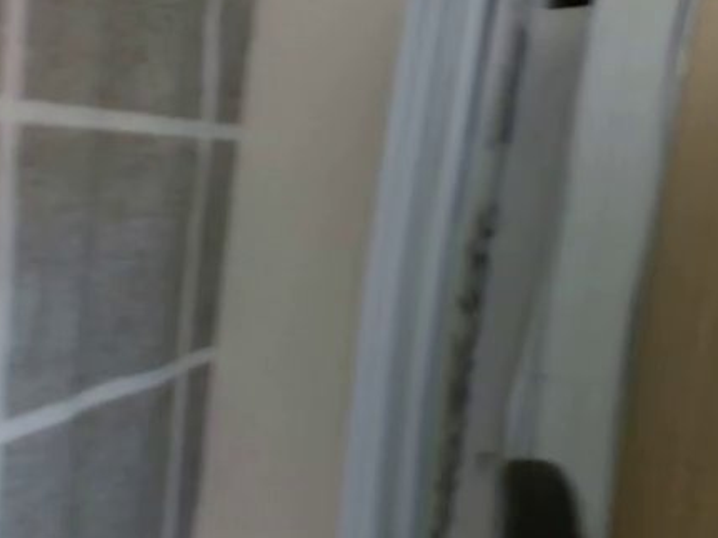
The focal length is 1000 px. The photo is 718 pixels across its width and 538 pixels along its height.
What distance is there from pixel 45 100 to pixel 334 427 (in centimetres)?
7.7

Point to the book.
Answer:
(705,377)

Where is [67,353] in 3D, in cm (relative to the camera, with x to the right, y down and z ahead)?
(-4.6, 1.3, 16.0)

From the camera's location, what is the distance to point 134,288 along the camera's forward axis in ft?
0.582

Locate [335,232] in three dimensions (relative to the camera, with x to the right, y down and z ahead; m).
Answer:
(-0.004, -0.007, 0.188)

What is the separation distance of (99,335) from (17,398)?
21 millimetres

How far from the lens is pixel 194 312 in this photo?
195mm

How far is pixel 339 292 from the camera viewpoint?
187 mm

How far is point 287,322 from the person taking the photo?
0.192m

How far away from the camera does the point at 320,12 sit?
0.191 m

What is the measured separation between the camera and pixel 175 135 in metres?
0.185

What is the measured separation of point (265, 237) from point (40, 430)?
0.059 metres

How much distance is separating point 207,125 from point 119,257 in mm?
36

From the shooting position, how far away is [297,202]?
0.630 feet

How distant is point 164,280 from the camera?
18.4 cm
